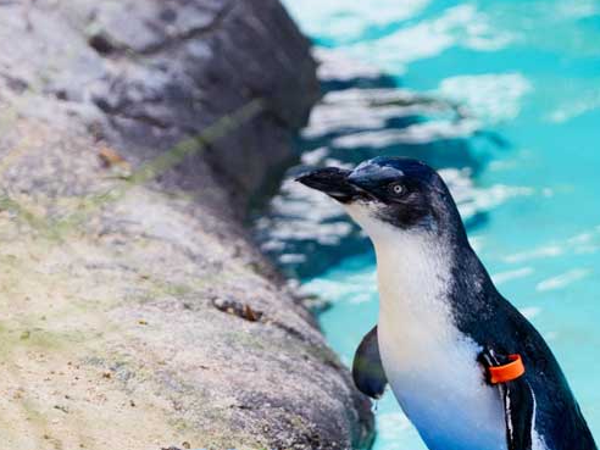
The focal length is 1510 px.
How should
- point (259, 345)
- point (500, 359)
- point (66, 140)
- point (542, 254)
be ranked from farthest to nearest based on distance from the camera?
point (542, 254)
point (66, 140)
point (259, 345)
point (500, 359)

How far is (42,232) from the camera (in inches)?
184

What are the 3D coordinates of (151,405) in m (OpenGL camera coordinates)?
(-0.36, -0.44, -3.69)

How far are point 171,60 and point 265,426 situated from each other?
125 inches

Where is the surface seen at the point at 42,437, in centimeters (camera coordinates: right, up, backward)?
(-57, -47, -331)

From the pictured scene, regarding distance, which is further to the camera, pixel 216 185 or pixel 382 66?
pixel 382 66

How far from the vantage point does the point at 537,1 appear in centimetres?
938

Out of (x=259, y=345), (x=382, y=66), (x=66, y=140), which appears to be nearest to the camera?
(x=259, y=345)

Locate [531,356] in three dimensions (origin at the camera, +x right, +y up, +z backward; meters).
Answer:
(0.56, -0.32, -3.70)

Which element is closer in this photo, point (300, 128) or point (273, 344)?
point (273, 344)

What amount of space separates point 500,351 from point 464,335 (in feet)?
0.34

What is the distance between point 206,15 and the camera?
7.14 meters

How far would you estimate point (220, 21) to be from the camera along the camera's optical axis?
720 centimetres

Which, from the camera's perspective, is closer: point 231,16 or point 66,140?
point 66,140

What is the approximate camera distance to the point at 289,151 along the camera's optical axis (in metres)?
7.27

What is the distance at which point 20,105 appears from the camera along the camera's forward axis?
4.96 metres

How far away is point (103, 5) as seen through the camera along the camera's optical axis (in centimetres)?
664

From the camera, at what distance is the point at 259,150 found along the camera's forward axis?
7.05m

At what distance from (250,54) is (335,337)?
6.41ft

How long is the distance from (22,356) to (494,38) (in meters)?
5.63

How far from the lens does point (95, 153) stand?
5.69 meters

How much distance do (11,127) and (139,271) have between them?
43.0 inches

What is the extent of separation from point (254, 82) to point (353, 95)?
96 cm
